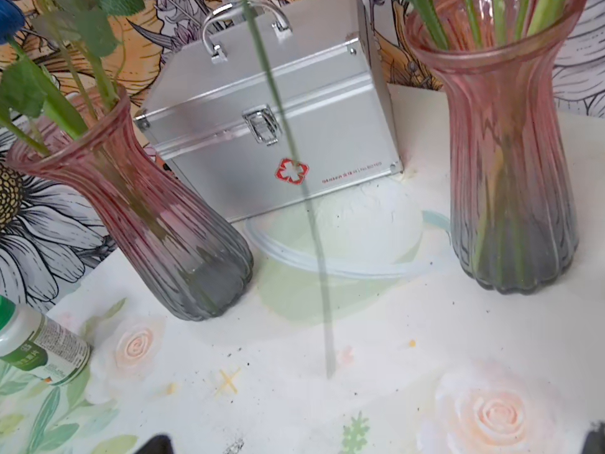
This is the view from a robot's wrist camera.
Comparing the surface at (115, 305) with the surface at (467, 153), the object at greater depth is the surface at (115, 305).
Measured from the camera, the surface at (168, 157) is 49.4 centimeters away.
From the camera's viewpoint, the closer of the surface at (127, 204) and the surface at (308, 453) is the surface at (308, 453).
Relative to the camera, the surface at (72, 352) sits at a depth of 50.0 centimeters.
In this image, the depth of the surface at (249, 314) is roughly 45.2 centimeters.
